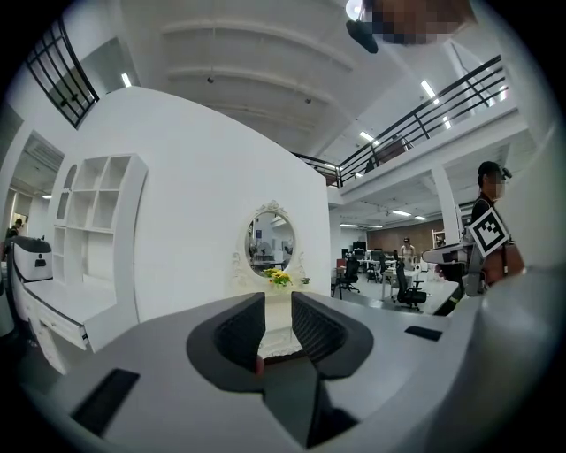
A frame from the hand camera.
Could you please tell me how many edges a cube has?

A cube has twelve edges.

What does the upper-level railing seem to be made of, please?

It seems to be made of dark metal.

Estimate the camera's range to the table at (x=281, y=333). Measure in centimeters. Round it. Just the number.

65

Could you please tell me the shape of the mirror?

Oval, nearly round

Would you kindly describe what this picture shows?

A wide-angle view past a gripper's dark jaws shows a bright indoor space with a white shelf unit, an ornate white dressing mirror with yellow flowers, and an office area with desks, chairs and people under an upper-level railing.

